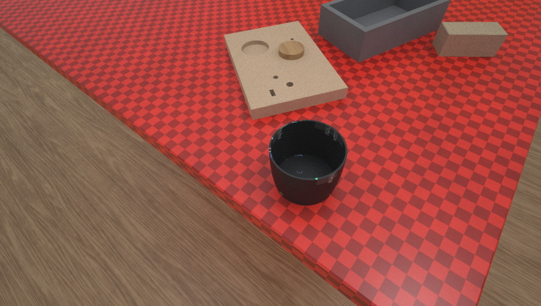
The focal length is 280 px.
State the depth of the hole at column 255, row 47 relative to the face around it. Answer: Roughly 0.7 cm.
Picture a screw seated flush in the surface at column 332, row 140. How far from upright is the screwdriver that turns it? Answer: Roughly 89°.
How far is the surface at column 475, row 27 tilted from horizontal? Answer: Roughly 0°.
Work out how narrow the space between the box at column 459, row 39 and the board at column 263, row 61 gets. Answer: Roughly 17.0 cm.
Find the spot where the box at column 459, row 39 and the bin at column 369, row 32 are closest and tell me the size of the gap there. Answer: Roughly 2.4 cm.
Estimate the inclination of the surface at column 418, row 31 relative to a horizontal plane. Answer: Roughly 90°.
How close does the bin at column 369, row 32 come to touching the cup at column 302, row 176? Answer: Roughly 19.0 cm.
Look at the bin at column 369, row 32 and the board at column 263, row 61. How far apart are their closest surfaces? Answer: Roughly 2.8 cm.
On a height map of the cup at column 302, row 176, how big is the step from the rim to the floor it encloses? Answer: Roughly 4.9 cm.
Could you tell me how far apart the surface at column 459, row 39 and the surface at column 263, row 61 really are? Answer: Roughly 27.8 cm.
